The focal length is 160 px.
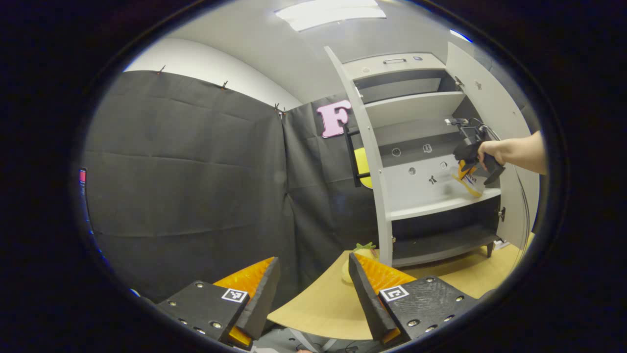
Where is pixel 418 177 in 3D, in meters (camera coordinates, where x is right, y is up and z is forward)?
(0.507, 0.011, 0.633)

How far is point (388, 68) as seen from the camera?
0.453 meters

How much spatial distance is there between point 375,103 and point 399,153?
0.317 meters

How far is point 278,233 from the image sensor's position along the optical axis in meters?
0.969

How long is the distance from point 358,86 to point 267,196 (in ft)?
3.016

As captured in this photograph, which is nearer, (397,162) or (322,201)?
(397,162)

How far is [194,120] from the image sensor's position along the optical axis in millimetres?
658

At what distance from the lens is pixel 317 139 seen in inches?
39.44

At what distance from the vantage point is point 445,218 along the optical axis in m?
0.541

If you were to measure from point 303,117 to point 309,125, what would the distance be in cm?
10.2

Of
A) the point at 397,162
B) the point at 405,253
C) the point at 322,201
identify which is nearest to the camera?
the point at 405,253

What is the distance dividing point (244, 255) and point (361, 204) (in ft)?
2.488

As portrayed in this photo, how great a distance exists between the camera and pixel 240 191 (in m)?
0.872

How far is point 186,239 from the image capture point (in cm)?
51.5

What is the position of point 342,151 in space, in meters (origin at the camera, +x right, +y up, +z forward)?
(0.172, 0.188, 0.902)

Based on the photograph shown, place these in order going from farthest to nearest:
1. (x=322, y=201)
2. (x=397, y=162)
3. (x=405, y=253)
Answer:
(x=322, y=201)
(x=397, y=162)
(x=405, y=253)

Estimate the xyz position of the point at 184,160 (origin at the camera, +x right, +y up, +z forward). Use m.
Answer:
(-0.661, 0.109, 0.600)

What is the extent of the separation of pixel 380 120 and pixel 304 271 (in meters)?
1.121

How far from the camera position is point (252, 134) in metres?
1.058

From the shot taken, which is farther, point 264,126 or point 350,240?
point 264,126

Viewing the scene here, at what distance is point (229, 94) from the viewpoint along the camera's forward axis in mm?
909

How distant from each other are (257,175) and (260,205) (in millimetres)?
225
